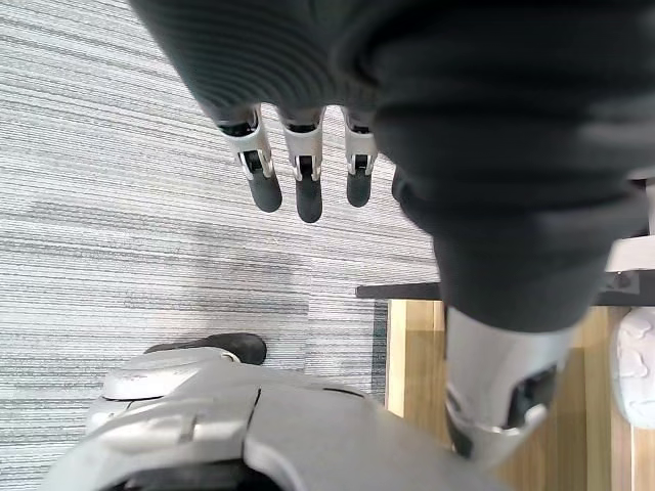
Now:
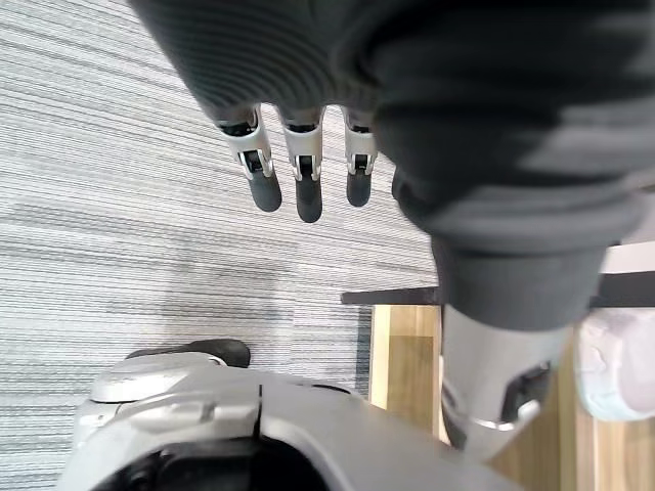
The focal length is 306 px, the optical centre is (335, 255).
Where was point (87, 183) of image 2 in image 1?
[101, 179]
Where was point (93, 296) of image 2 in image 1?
[111, 291]
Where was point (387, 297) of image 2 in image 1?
[402, 290]
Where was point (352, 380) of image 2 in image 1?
[368, 374]
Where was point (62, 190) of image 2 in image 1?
[78, 187]
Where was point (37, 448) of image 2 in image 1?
[61, 440]
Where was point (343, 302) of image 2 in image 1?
[358, 295]
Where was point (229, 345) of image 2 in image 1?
[245, 339]
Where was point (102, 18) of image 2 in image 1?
[109, 11]
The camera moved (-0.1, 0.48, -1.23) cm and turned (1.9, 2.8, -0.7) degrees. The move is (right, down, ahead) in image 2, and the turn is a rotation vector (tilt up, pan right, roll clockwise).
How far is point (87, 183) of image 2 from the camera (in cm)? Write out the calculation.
Match in image 1: (101, 179)
Lens distortion: small
Without the rotation = (101, 179) rotated by (-1.9, -2.8, 0.7) degrees = (79, 184)
Parallax in x = 79 - 87 = -8 px, too small to triangulate
Depth ≈ 46.1 cm
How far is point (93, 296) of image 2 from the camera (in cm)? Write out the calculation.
Match in image 1: (111, 291)
Lens distortion: small
Without the rotation = (111, 291) rotated by (-1.9, -2.8, 0.7) degrees = (86, 300)
Parallax in x = 86 - 93 = -7 px, too small to triangulate
Depth ≈ 45.0 cm
